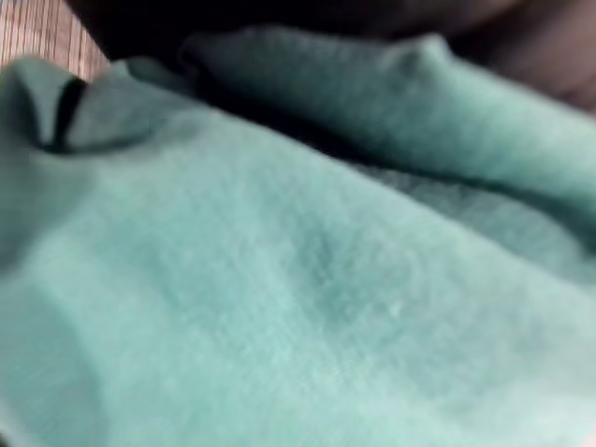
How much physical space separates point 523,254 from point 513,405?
0.096ft

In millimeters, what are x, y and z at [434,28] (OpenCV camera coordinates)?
(34, -48, 71)

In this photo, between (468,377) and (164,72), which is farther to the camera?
(164,72)

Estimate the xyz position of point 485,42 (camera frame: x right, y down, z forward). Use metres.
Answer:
(0.045, -0.044, 0.069)

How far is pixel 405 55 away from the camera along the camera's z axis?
2.16 inches

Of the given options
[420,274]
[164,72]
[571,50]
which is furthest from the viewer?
[571,50]

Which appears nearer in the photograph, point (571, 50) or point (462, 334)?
point (462, 334)

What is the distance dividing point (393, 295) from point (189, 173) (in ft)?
0.146

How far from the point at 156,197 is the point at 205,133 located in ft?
0.050

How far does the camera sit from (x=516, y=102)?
54 mm

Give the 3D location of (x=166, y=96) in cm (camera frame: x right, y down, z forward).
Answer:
(-2.8, -2.7, 6.3)

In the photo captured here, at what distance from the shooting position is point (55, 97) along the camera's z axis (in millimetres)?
71

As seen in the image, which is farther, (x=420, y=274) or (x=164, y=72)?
(x=164, y=72)

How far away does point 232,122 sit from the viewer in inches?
2.18

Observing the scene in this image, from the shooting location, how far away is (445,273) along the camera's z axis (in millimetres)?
52

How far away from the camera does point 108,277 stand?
0.054 metres

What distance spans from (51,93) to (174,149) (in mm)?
43

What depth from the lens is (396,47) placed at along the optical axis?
0.183 ft

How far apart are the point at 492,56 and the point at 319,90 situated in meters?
0.048

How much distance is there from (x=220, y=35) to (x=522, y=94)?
0.210ft

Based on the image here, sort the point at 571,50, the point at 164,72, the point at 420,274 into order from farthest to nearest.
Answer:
the point at 571,50 → the point at 164,72 → the point at 420,274

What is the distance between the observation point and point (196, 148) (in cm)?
5.5

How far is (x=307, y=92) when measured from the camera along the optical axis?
0.062 metres
